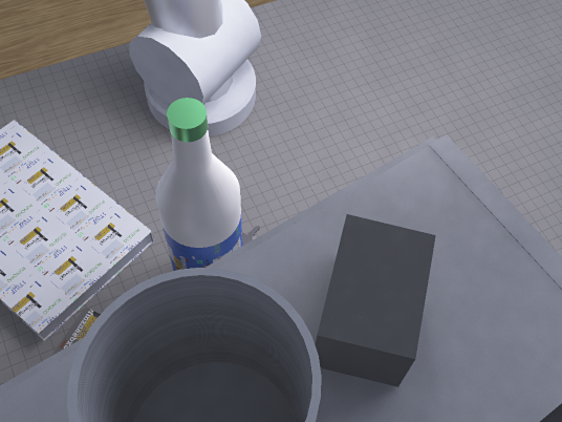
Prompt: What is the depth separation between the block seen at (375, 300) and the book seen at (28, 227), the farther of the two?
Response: Just about 486mm.

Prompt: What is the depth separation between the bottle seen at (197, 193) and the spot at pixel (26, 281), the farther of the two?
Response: Just about 168mm.

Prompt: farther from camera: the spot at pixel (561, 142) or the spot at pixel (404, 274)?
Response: The spot at pixel (561, 142) is the farther one.

